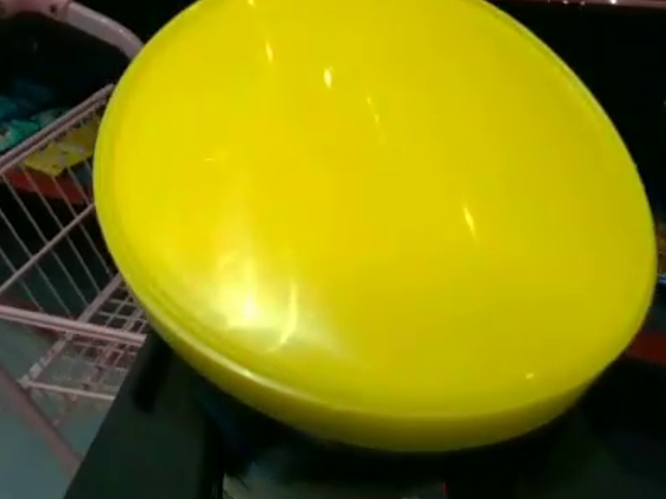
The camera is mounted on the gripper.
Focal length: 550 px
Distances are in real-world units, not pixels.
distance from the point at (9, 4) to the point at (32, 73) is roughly 774 mm
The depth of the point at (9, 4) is 634 mm.
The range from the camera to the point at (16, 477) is 1104 mm.
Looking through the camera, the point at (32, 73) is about 1308 mm away.
